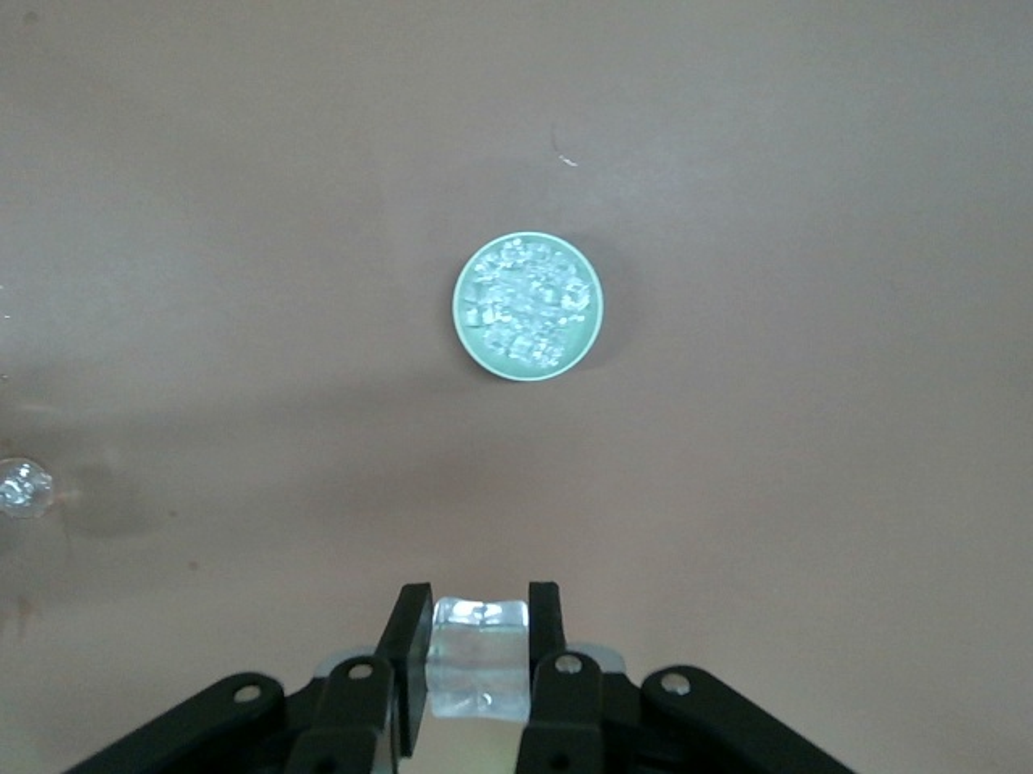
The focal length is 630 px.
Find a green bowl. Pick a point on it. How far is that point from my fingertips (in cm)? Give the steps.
Where the fingertips would meet: at (479, 616), depth ~ 16.4 cm
Green bowl: at (528, 291), depth ~ 58.5 cm
Forward = object depth - fingertip depth = 58.5 - 16.4 = 42.1 cm
Right of the fingertips ~ 1.9 cm
Down from the fingertips ~ -15.2 cm
Total distance = sqrt(forward**2 + right**2 + down**2) = sqrt(42.1**2 + 1.9**2 + (-15.2)**2) = 44.8 cm
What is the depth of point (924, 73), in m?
0.571
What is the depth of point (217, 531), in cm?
66.6
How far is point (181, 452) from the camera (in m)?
0.649
